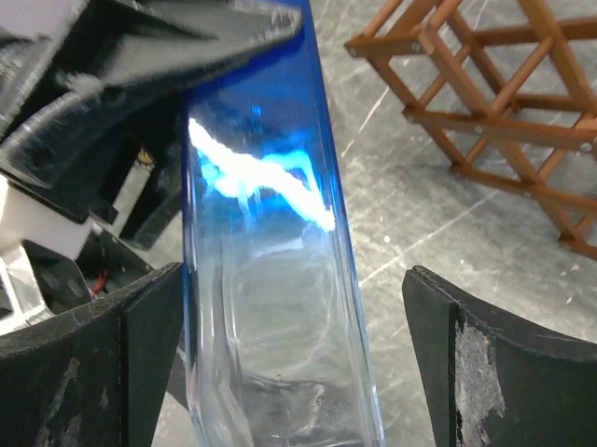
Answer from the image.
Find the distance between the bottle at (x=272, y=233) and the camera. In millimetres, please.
approx. 148 millimetres

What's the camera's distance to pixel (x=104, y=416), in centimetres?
approx. 9.2 centimetres

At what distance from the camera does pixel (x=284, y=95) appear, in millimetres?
approx. 161 millimetres

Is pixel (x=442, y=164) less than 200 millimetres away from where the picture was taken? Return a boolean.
false

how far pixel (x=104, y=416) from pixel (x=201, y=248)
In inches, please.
approx. 2.6 inches

